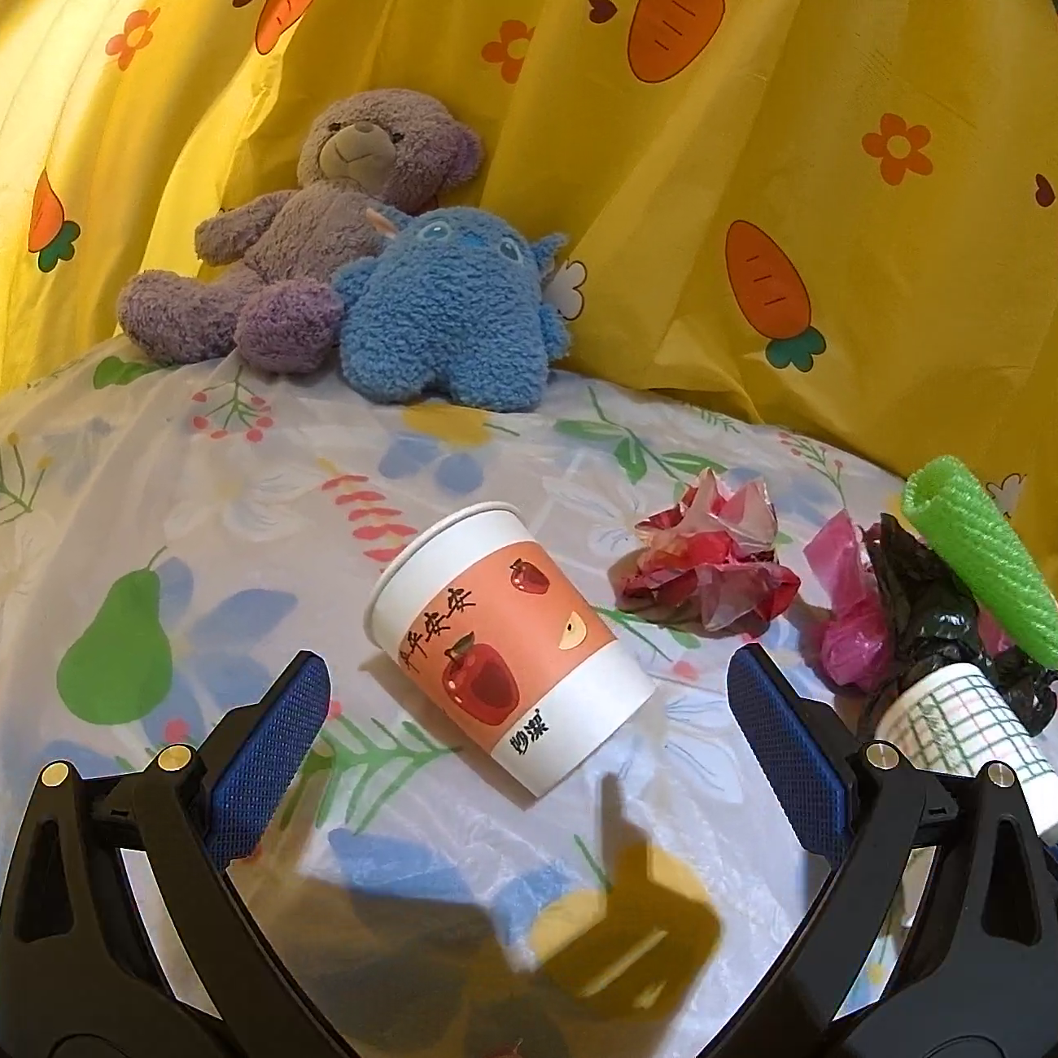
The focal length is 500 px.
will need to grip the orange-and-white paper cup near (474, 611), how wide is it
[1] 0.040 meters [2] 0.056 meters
2
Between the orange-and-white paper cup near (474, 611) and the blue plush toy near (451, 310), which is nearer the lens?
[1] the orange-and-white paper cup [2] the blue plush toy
1
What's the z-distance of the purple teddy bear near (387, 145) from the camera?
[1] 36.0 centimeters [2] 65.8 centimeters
1
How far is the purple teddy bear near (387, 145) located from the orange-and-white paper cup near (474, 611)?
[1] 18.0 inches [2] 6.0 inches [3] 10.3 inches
1
